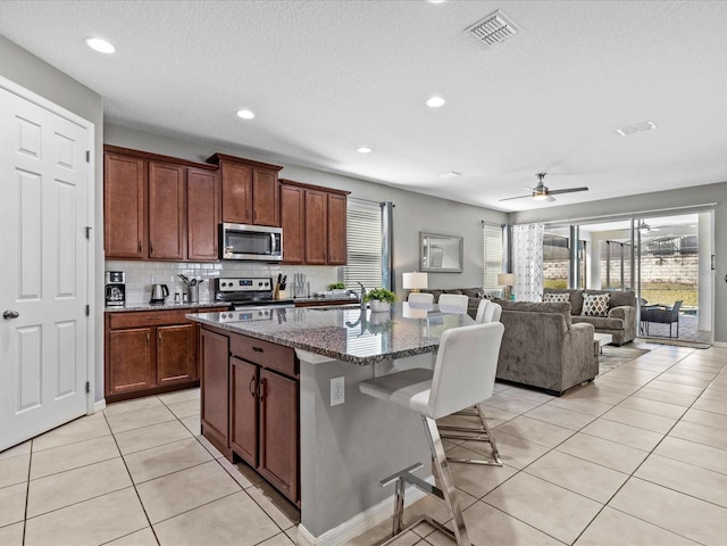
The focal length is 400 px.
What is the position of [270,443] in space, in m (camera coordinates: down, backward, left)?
(0.84, -1.97, 0.46)

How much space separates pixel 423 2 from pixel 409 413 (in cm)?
226

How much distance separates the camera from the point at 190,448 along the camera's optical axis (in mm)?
2656

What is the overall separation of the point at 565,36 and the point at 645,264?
6.38 m

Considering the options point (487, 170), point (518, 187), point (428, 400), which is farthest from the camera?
point (518, 187)

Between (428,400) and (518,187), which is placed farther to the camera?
(518,187)

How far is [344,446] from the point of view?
1762 mm

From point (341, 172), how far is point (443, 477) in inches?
197

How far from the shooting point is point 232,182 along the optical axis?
4.50 meters

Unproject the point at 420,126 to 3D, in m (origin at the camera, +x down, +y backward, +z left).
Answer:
(-1.51, -4.12, -0.59)

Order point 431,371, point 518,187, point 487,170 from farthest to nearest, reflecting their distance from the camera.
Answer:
point 518,187
point 487,170
point 431,371

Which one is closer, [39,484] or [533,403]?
[39,484]

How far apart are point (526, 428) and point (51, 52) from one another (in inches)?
172

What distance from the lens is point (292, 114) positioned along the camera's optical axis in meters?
3.82

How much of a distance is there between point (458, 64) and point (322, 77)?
1041mm

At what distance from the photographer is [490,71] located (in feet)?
9.79

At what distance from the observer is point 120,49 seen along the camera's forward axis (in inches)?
107

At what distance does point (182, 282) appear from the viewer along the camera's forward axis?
450cm

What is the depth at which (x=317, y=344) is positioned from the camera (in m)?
1.60

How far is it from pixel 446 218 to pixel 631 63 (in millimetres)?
5044

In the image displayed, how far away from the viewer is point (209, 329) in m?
2.72

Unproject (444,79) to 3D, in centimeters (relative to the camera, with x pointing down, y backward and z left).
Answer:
(-152, -311, -64)

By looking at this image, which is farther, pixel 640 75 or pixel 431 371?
pixel 640 75
